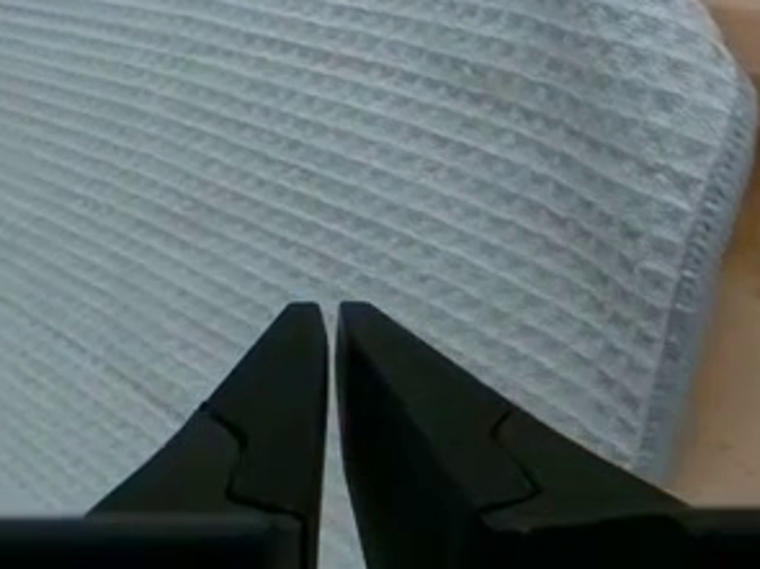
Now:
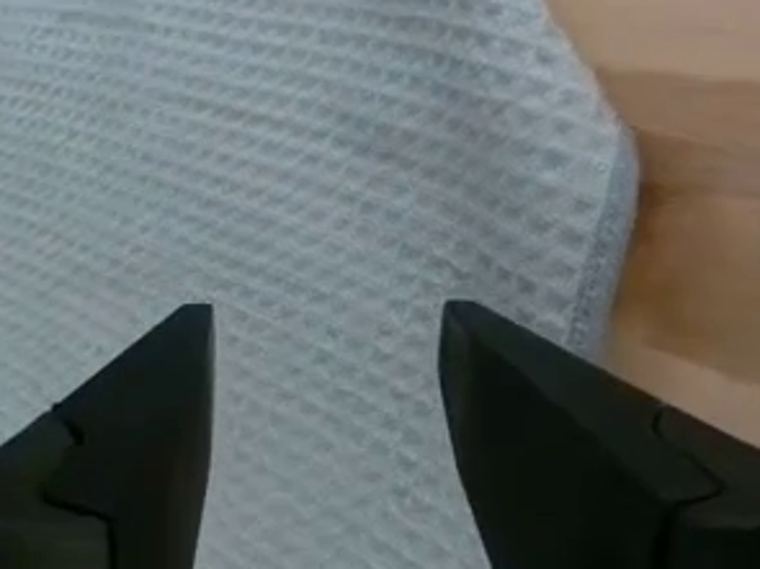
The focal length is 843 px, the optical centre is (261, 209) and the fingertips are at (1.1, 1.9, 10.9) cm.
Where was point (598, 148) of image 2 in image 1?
[715, 90]
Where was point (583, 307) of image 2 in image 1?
[693, 254]
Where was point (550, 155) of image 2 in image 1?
[660, 97]
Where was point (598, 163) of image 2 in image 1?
[714, 107]
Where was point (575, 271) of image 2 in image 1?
[685, 217]
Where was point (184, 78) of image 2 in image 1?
[269, 19]
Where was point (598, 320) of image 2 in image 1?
[709, 268]
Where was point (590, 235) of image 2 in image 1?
[700, 181]
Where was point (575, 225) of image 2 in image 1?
[685, 170]
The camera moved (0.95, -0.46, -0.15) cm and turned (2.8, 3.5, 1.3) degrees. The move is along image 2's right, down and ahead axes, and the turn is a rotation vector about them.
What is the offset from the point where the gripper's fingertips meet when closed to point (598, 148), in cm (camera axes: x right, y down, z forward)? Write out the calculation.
Same point in image 1: (715, 90)
Lens distortion: small
Corrected for the turn = (715, 90) rotated by (-2.8, -3.5, -1.3) degrees = (646, 125)
Parallax in x = 646 - 598 = 48 px
Pixels from centre = 646 - 261 = 385 px
Depth = (focal length · move right - pixels from centre · move ahead) / parallax = (843 · 0.95 - 385 · (-0.15)) / 48 = (800.85 - (-57.75)) / 48 = 858.6 / 48 = 17.9 cm
Right of the camera = (x - centre x) · depth / focal length = (598 - 261) · 17.9 / 843 = 7.2 cm
Down from the camera = (y - centre y) · depth / focal length = (148 - 209) · 17.9 / 843 = -1.3 cm
Offset = (right, down, depth) - fingertips = (7.2, -1.3, 17.9) - (1.1, 1.9, 10.9) = (6.1, -3.2, 7.0) cm
Between the fingers? no
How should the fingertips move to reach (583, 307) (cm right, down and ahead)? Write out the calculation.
Same point in image 1: (693, 254)
Lens distortion: small
Corrected for the turn = (693, 254) rotated by (-2.8, -3.5, -1.3) degrees = (633, 285)
Parallax in x = 633 - 583 = 50 px
Pixels from centre = 633 - 261 = 372 px
Depth = (focal length · move right - pixels from centre · move ahead) / parallax = (843 · 0.95 - 372 · (-0.15)) / 50 = (800.85 - (-55.8)) / 50 = 856.65 / 50 = 17.1 cm
Right of the camera = (x - centre x) · depth / focal length = (583 - 261) · 17.1 / 843 = 6.5 cm
Down from the camera = (y - centre y) · depth / focal length = (307 - 209) · 17.1 / 843 = 2.0 cm
Offset = (right, down, depth) - fingertips = (6.5, 2.0, 17.1) - (1.1, 1.9, 10.9) = (5.4, 0.1, 6.2) cm
Between the fingers? no
